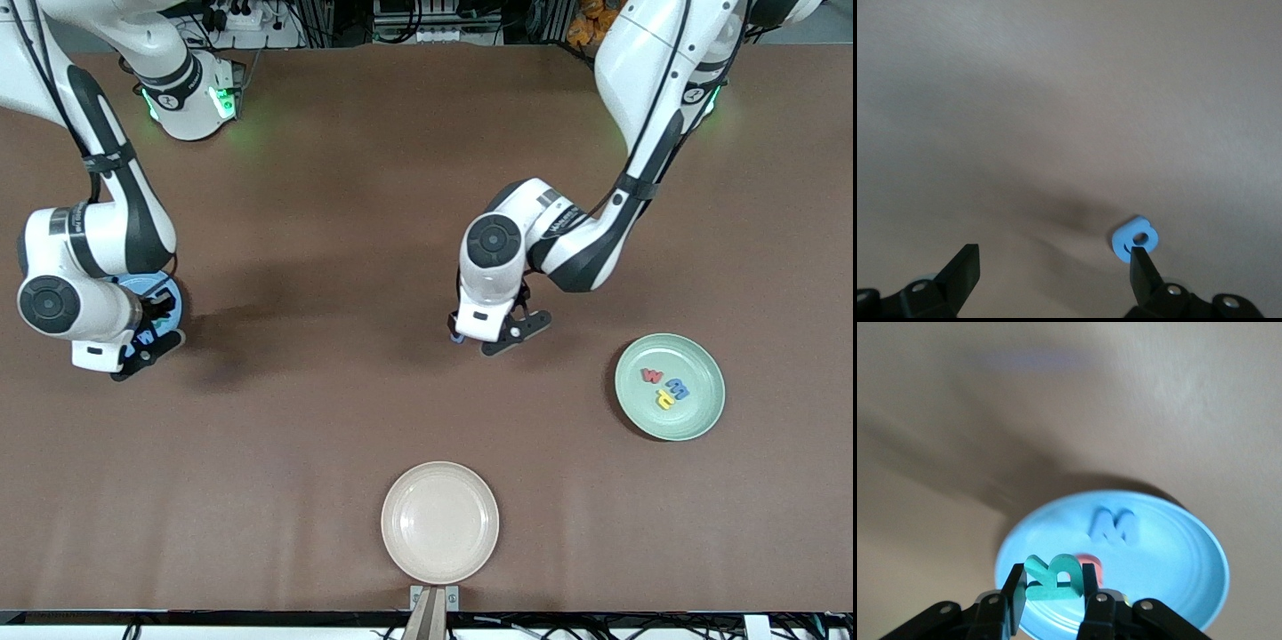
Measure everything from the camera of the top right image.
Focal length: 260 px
Input: the camera and pixel column 1191, row 116 more than 10 centimeters apart?
1: Yes 2: No
Output: 1
Input: How far does the camera sit from the blue rounded letter located at column 1135, row 237?
1: 4 centimeters 2: 2 centimeters 3: 19 centimeters 4: 9 centimeters
Output: 3
Input: How far back from the lens is pixel column 1218, row 151?
1: 5 centimeters 2: 18 centimeters 3: 9 centimeters 4: 33 centimeters
Output: 2
Input: So how far away from us is pixel column 1010, row 206 in this picture?
1: 20 centimeters 2: 34 centimeters
Output: 1
Input: Can you tell how far pixel column 1248, row 130 is from the camera?
1: 27 centimeters 2: 11 centimeters 3: 17 centimeters 4: 7 centimeters
Output: 3
